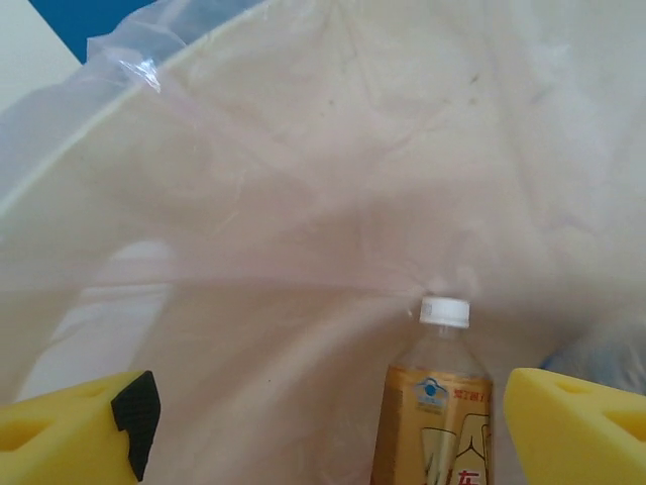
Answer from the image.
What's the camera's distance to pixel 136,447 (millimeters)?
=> Approximately 86 mm.
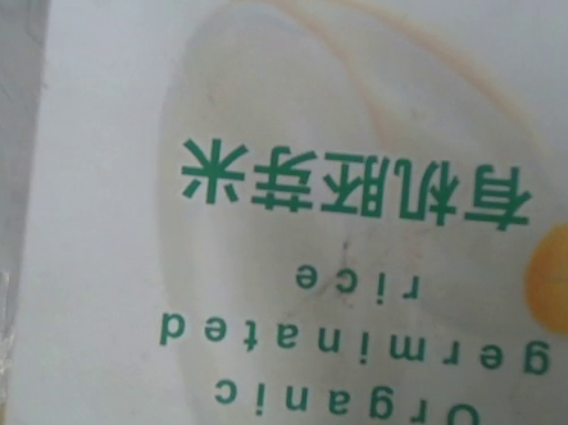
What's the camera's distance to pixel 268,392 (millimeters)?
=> Approximately 203 mm.
